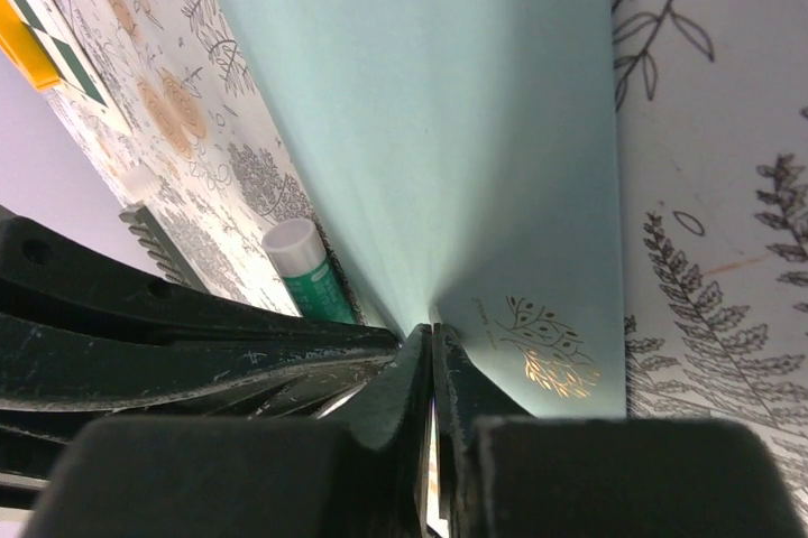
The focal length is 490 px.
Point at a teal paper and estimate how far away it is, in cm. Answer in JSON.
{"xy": [440, 98], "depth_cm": 9.2}
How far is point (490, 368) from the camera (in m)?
0.146
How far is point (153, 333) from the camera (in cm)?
14.1
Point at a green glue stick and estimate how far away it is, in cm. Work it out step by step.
Position in the image: (294, 249)
Edge pixels: (286, 285), (330, 267)
Span in the image = sqrt((330 - 286)^2 + (285 - 267)^2) = 48 px
Real span: about 1.7 cm
Distance from the camera = focal length * real span / span in the image = 490 * 1.7 / 48 = 17.4 cm
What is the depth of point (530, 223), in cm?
9.6
